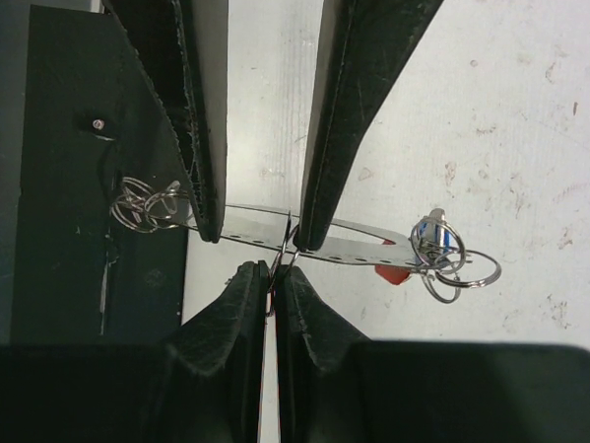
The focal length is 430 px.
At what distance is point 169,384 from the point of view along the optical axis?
41 millimetres

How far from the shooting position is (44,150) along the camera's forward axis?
0.327 metres

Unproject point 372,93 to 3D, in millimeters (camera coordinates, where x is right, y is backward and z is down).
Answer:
(15, -86, -26)

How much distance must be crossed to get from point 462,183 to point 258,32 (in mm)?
223

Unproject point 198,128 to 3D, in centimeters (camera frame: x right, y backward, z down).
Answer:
(-2.1, -9.2, -2.0)

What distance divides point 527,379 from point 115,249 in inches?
13.69

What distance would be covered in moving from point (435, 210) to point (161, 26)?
34.8cm

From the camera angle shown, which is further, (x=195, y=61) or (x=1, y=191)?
(x=1, y=191)

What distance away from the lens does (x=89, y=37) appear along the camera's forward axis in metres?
0.326

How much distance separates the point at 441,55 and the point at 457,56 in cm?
1.5

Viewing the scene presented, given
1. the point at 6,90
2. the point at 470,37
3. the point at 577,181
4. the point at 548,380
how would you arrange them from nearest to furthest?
the point at 548,380, the point at 6,90, the point at 470,37, the point at 577,181

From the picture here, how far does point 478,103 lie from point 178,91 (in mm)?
368

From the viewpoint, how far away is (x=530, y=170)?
0.404 meters

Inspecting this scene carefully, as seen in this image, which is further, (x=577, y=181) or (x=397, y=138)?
(x=577, y=181)

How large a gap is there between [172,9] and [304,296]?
70mm

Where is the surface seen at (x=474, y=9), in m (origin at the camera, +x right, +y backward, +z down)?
(0.161, -0.386, -0.191)

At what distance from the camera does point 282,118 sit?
0.361m

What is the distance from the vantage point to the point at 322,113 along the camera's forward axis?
0.299 ft

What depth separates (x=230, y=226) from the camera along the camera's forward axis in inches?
14.10

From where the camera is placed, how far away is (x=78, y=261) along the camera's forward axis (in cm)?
33.6

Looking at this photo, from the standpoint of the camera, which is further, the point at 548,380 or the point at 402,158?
the point at 402,158

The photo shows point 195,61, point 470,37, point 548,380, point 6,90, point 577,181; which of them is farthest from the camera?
point 577,181

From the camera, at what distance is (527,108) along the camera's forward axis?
0.400 meters
